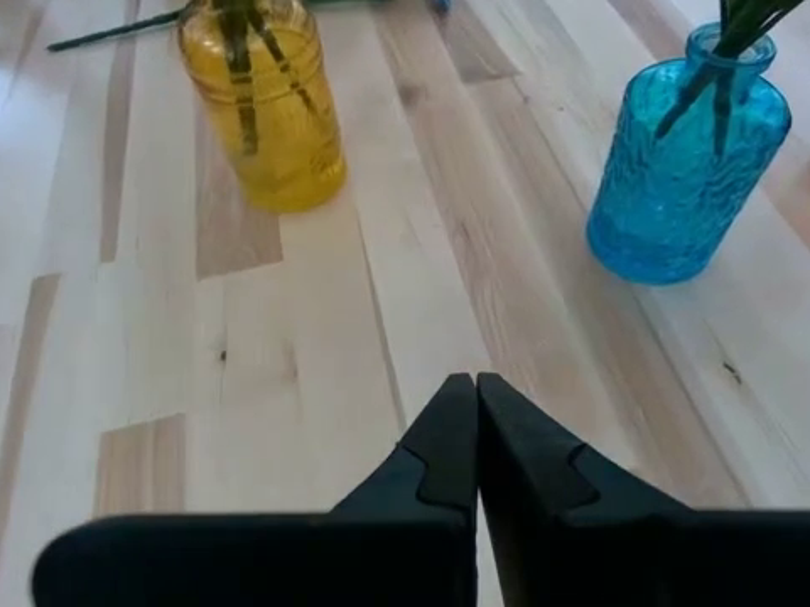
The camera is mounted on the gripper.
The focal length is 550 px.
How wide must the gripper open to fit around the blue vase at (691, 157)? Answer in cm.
Approx. 6.2 cm
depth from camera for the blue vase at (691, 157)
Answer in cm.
Approx. 21.1 cm
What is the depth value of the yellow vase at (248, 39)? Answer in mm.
Approx. 240 mm
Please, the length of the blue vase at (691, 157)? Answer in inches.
Approx. 4.1 in
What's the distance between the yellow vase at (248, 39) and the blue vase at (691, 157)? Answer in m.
Approx. 0.194 m
